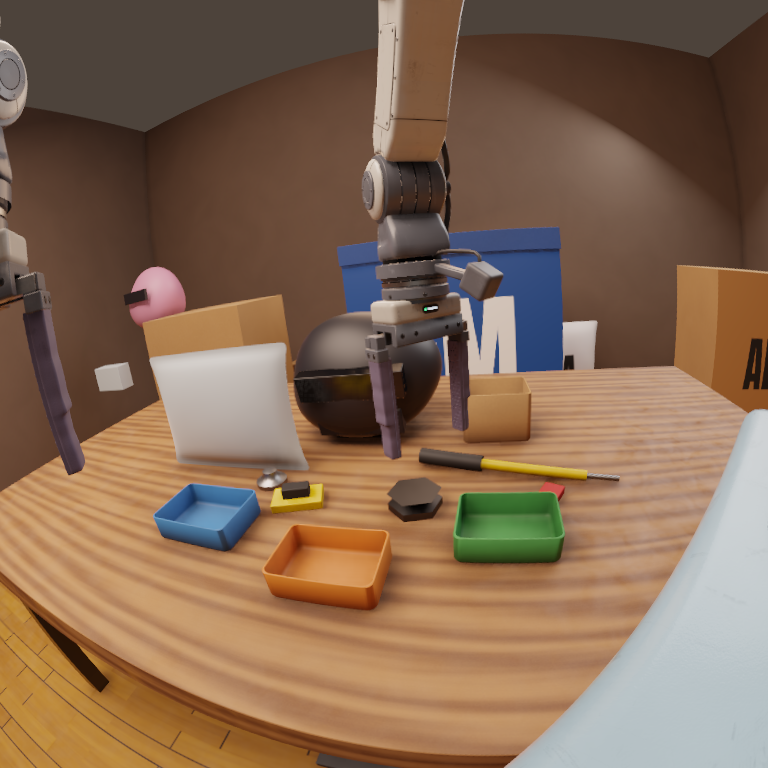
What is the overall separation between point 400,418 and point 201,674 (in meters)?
0.499

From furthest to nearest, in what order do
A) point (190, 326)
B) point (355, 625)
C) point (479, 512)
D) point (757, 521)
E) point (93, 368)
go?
point (93, 368), point (190, 326), point (479, 512), point (355, 625), point (757, 521)

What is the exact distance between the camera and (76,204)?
199.5cm

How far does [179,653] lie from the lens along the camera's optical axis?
0.904 ft

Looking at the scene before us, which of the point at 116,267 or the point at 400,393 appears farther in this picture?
the point at 116,267

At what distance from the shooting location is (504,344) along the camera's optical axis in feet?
4.646

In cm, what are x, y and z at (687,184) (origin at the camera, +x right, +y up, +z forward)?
(211.9, 139.3, 185.9)

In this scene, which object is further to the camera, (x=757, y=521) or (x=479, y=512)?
(x=479, y=512)

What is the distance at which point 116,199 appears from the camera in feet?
7.793

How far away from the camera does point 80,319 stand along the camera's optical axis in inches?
85.12

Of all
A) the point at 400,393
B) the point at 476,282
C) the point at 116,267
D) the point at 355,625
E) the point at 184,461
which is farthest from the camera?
the point at 116,267

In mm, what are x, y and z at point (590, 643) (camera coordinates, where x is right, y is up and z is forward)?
(180, -226, 250)

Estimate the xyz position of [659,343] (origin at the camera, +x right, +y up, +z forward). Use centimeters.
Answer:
(195.6, 28.7, 225.8)

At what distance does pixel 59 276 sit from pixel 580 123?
3686 mm

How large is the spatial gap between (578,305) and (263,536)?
2473 mm

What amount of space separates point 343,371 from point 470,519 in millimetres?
320

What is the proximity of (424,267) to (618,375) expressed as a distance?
32.91 inches

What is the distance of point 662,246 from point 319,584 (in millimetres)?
2849

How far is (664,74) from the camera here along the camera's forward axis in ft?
5.281

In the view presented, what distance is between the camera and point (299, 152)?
2.384 metres

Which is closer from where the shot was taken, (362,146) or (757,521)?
(757,521)

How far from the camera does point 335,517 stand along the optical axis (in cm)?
49.8

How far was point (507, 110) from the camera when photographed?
6.621 ft
